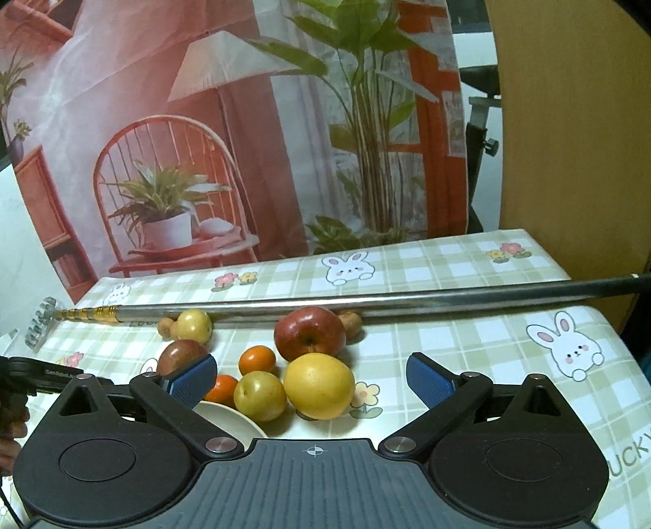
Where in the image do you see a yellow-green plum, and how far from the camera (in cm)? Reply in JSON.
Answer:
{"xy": [260, 395], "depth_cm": 24.7}

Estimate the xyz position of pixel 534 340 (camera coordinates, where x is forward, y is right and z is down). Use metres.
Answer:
(0.265, 0.240, 0.060)

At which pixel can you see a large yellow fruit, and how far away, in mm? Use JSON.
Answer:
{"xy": [319, 386], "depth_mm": 235}

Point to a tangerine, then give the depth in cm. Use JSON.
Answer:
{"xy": [256, 359], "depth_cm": 29.5}

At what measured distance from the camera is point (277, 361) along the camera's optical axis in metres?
0.328

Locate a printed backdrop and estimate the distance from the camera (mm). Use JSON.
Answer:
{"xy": [203, 142], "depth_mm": 579}

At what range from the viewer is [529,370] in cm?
23.9

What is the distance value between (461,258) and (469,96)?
24.37 inches

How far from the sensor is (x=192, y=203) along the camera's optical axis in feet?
2.174

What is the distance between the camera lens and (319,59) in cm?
48.2

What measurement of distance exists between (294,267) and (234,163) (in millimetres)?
298

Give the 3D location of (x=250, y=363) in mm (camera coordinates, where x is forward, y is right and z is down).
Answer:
(294, -63, 78)

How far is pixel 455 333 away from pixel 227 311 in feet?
0.919

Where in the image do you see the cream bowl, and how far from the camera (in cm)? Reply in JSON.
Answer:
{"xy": [228, 417], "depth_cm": 24.9}

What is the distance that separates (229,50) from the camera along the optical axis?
1.519 feet

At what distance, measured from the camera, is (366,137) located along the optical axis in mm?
572

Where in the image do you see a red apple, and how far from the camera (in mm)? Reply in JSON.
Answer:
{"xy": [309, 339], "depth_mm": 285}

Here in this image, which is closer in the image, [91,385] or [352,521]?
[352,521]

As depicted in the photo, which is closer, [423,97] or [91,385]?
[91,385]

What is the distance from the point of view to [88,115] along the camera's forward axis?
50.8 centimetres

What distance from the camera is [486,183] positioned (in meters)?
0.824

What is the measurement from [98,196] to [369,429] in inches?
32.06

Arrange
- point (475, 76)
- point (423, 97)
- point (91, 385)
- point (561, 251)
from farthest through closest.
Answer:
point (475, 76)
point (423, 97)
point (561, 251)
point (91, 385)
